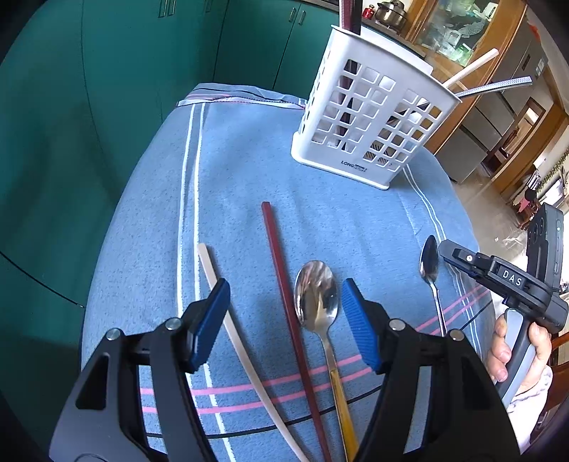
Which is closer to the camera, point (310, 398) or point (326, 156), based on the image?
point (310, 398)

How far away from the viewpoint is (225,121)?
248 mm

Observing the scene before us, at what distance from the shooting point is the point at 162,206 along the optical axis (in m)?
0.168

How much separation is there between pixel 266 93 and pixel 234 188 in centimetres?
22.2

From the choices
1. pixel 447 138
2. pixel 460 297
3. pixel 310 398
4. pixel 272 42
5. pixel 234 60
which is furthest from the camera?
pixel 234 60

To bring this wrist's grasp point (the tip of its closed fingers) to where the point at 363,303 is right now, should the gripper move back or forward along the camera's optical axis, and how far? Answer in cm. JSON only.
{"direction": "back", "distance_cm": 4.0}

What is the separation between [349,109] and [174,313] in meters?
0.229

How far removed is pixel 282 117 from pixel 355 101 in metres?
0.134

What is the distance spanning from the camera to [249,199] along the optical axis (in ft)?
0.656

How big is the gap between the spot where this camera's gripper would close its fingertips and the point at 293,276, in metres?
0.041

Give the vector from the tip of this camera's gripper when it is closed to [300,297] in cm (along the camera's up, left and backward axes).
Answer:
(-1.6, -1.1, -1.7)

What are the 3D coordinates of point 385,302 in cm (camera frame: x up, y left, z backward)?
(-7.1, -9.4, -18.0)

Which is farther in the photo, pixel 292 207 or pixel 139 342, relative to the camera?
pixel 292 207

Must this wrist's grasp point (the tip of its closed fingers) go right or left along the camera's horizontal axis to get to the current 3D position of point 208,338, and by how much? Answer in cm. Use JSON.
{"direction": "left", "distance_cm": 3.0}

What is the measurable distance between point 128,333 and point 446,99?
1.102ft

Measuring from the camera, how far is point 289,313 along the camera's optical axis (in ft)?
0.497

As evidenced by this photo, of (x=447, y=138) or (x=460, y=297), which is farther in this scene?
(x=447, y=138)

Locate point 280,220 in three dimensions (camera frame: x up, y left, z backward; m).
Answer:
(0.005, 0.004, -0.196)

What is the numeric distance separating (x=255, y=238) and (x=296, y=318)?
72 mm

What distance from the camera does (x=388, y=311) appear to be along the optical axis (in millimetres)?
176

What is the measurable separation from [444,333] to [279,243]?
21.3cm

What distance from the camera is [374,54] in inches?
5.10

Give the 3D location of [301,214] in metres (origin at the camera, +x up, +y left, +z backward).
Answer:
(0.011, -0.016, -0.207)

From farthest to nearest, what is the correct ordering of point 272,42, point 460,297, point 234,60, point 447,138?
point 234,60 → point 272,42 → point 447,138 → point 460,297

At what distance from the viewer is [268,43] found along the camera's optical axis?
1003 mm

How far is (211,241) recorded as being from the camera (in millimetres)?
166

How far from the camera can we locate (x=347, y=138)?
0.703 ft
